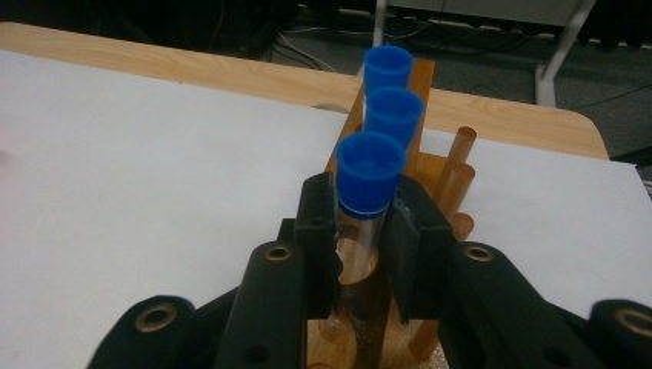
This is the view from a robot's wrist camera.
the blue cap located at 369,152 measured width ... 0.013 metres
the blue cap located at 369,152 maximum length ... 0.020 metres
